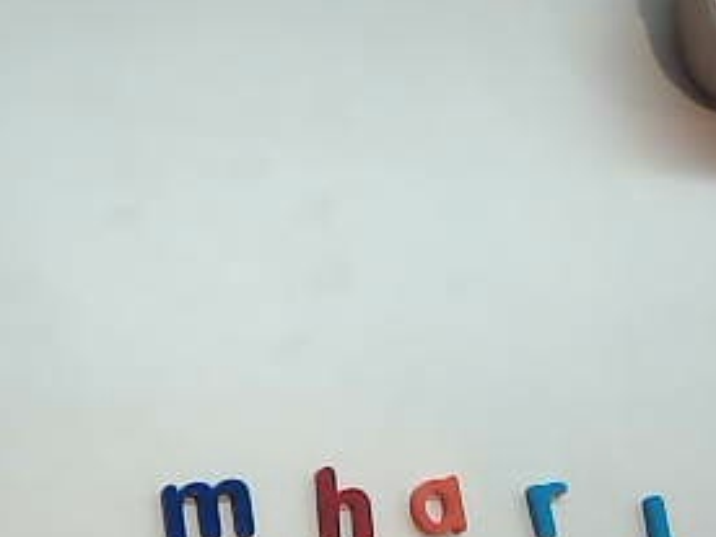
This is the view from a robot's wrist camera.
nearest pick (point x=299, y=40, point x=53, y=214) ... point x=53, y=214
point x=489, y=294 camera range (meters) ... 0.517
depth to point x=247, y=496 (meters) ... 0.441
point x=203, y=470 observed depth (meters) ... 0.442
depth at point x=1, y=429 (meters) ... 0.423
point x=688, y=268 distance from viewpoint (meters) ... 0.557
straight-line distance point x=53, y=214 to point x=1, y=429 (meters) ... 0.092
